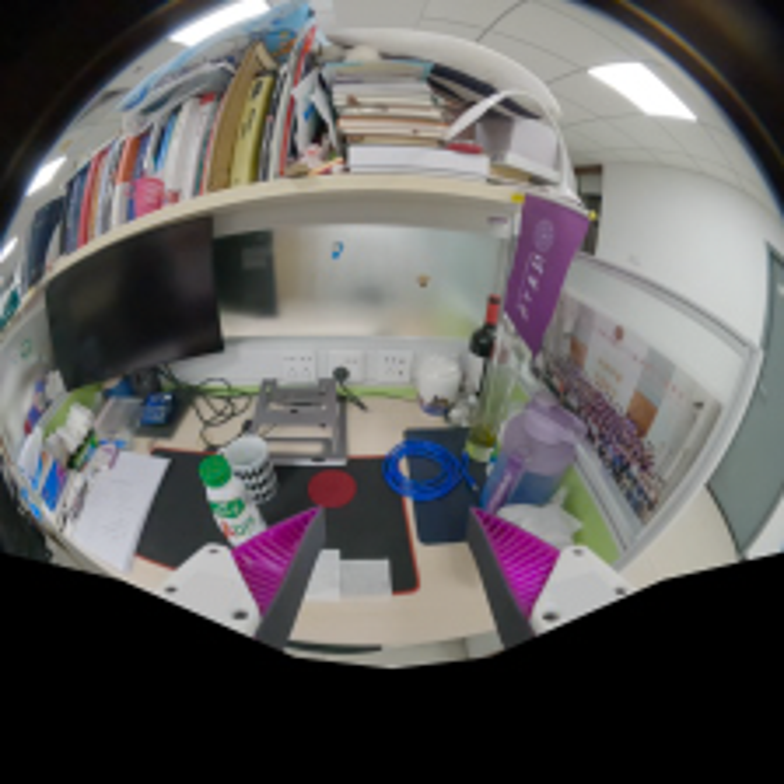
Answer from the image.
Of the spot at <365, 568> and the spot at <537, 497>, the spot at <537, 497> is higher.
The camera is 45 cm above the table.
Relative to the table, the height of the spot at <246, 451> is 7 cm.
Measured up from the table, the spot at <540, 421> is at 22 cm.
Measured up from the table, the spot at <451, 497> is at 0 cm.
